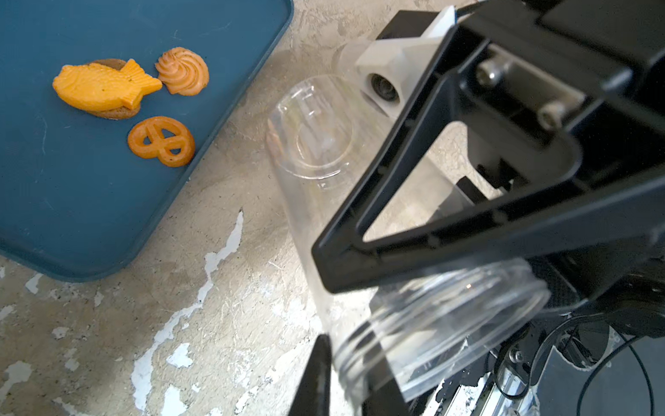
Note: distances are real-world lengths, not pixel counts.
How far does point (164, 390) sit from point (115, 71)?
0.733 ft

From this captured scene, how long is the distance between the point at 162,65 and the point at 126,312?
7.25 inches

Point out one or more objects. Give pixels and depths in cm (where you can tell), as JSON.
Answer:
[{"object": "empty clear jar", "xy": [346, 307]}, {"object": "blue tray", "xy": [4, 159], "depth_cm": 21.6}]

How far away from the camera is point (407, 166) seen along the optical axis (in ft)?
0.265

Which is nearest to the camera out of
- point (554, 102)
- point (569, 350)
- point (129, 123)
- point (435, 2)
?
point (554, 102)

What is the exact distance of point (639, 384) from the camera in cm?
31.0

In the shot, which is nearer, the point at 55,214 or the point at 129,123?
the point at 55,214

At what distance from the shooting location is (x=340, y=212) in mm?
83

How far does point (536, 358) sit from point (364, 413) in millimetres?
297

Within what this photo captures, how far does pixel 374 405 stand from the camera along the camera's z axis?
6.9 centimetres

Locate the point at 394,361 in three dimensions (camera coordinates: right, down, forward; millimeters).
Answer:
(17, 37, 77)

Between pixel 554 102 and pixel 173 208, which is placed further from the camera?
pixel 173 208

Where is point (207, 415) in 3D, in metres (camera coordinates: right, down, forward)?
(-0.089, 0.138, 0.220)

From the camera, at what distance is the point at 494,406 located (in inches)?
10.67

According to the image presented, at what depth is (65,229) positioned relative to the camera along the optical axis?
0.217m

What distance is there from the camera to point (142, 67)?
251mm

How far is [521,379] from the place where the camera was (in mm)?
276
